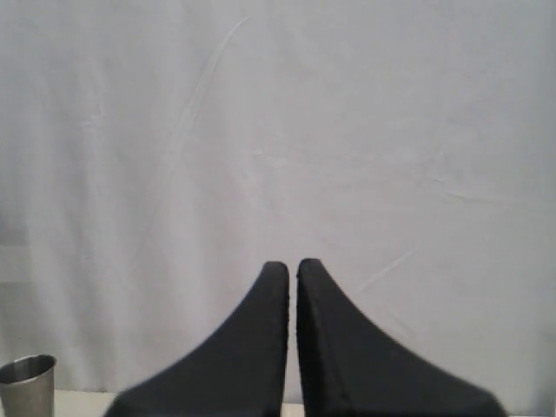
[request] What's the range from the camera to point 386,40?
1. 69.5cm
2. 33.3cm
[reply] 1
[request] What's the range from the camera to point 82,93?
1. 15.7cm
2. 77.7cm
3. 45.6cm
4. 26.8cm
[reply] 2
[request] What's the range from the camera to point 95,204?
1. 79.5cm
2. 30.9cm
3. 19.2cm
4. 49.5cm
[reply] 1
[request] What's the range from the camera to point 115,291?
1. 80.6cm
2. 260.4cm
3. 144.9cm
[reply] 1
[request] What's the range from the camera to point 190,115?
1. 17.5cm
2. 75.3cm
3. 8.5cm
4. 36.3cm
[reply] 2
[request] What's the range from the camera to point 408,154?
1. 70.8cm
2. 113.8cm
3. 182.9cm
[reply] 1
